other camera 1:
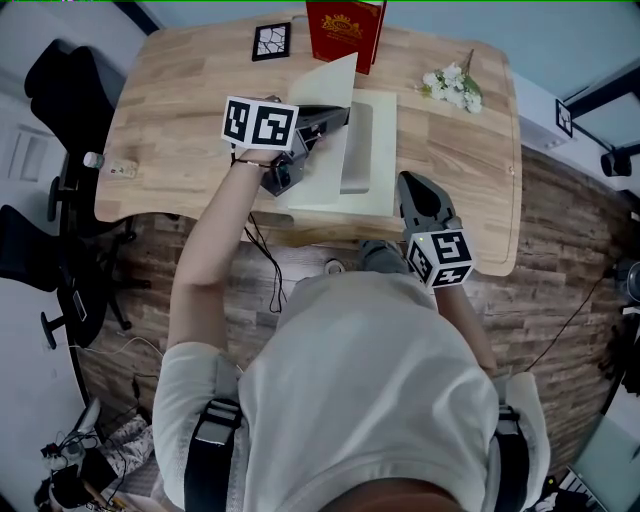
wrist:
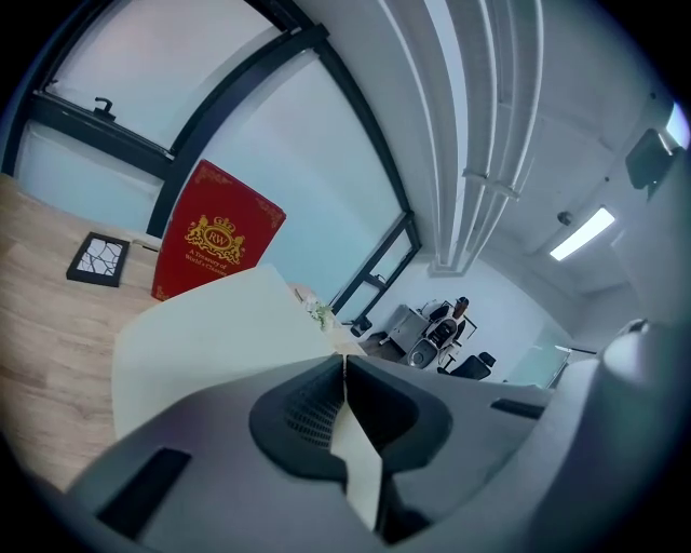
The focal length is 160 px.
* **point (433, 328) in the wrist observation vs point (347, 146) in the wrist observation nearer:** Point (347, 146) in the wrist observation
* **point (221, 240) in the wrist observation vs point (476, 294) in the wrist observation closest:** Point (221, 240) in the wrist observation
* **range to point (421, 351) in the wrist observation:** 1.99 m
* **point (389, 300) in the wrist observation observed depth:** 2.65 m
